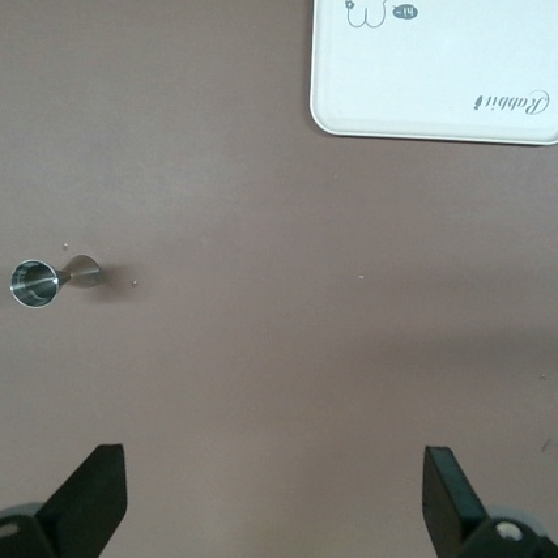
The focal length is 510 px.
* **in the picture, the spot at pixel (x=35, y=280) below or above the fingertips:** above
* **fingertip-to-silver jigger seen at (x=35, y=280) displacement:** left 10.3 inches / up 1.5 inches / forward 13.7 inches
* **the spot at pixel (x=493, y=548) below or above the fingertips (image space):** below
